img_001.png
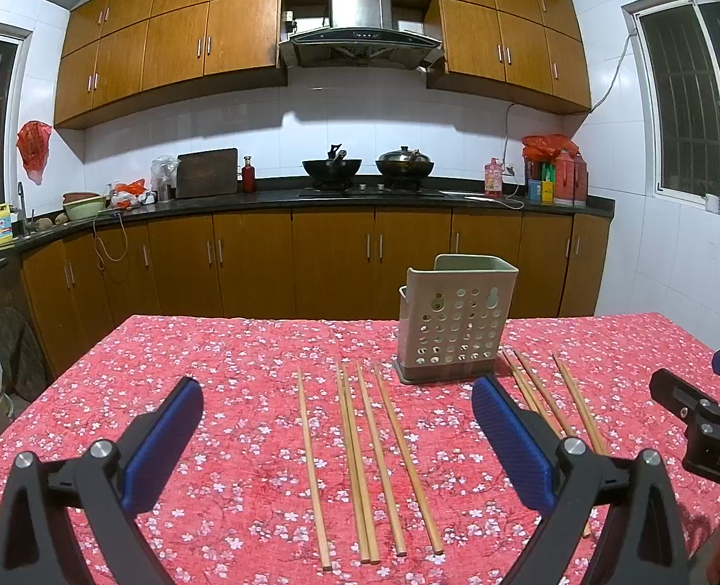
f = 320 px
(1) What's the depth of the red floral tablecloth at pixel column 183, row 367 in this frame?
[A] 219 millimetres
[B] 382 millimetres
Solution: B
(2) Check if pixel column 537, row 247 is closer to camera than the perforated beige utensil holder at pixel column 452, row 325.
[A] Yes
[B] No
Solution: B
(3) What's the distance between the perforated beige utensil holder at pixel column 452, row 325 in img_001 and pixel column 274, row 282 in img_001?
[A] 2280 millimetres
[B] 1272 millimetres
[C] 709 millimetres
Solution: B
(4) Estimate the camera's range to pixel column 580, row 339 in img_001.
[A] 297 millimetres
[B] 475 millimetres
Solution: B
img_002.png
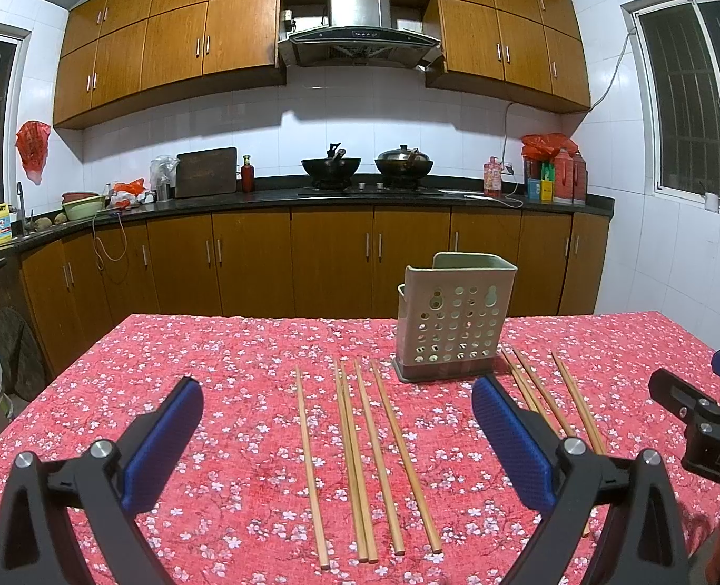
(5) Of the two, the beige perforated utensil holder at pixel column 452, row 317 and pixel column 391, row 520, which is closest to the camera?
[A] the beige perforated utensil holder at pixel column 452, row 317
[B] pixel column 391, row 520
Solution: B
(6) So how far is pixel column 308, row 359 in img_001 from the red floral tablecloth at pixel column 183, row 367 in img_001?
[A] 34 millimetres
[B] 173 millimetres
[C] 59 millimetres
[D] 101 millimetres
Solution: B
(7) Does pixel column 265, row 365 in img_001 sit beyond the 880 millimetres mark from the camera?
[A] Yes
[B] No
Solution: B
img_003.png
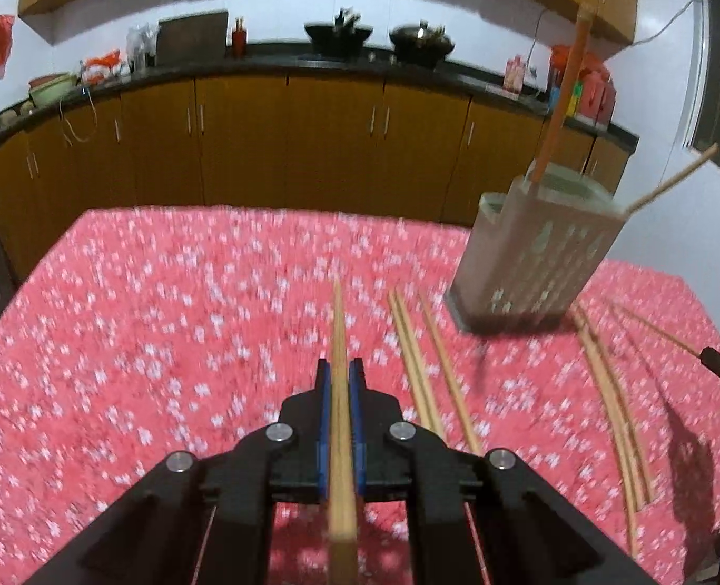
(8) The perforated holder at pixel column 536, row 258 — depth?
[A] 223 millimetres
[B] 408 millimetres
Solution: A
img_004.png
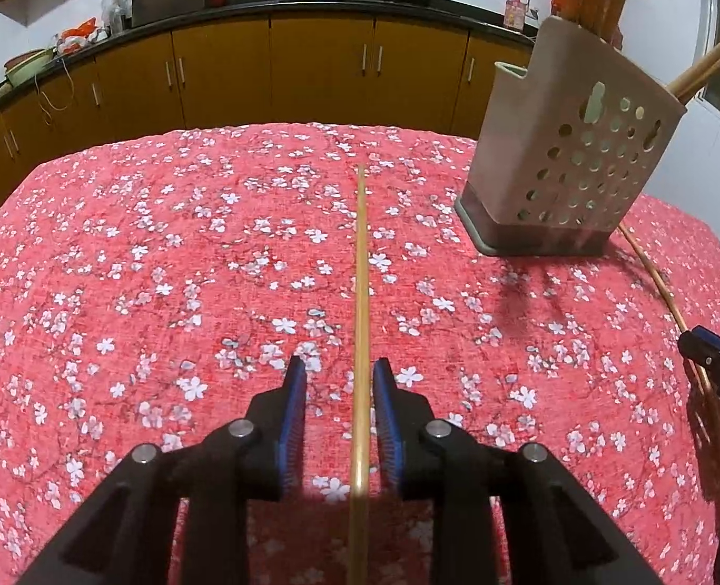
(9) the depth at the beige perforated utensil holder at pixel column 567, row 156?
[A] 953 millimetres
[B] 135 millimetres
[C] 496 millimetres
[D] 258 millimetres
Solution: B
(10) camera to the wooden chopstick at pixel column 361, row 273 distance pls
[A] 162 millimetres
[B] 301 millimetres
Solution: A
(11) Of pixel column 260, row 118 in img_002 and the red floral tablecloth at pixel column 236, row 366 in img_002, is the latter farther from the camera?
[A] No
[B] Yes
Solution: A
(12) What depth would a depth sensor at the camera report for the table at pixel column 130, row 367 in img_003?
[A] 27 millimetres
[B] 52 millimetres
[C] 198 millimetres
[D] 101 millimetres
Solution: C
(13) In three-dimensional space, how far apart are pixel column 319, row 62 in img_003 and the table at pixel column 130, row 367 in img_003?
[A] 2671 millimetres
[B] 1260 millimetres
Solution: B
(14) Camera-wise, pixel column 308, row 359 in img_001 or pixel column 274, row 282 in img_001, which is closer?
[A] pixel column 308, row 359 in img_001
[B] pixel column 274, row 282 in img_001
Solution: A
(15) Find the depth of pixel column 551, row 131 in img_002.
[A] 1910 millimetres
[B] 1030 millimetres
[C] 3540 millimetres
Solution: A
